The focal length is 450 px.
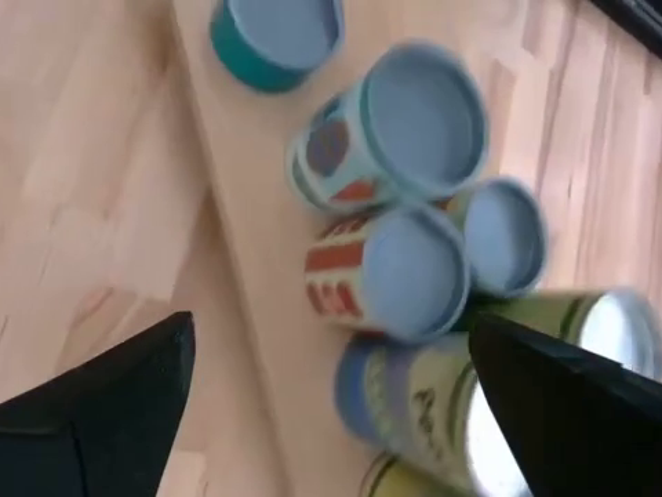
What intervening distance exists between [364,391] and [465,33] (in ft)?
1.05

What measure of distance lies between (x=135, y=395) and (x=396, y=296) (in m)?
0.15

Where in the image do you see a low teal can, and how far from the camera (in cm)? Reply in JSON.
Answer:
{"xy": [272, 35], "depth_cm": 22.3}

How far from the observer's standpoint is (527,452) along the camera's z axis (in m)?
0.09

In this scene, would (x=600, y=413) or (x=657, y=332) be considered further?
(x=657, y=332)

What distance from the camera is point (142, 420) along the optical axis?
0.07m

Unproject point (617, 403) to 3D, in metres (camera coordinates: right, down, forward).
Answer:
(0.041, 0.023, 0.067)

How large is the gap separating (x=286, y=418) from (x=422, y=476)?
77 mm

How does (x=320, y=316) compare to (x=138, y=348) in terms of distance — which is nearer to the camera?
(x=138, y=348)

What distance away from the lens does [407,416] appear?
0.639ft

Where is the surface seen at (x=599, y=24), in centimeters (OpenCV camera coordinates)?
(28.1, -23.5, 48.8)

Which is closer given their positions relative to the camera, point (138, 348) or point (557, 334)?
point (138, 348)

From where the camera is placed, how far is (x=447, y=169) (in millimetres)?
209

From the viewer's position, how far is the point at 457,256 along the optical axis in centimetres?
21.9

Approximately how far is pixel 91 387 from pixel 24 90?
236mm

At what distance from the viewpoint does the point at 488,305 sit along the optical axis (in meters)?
0.24

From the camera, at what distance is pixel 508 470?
175 millimetres

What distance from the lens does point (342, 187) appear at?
0.22 metres
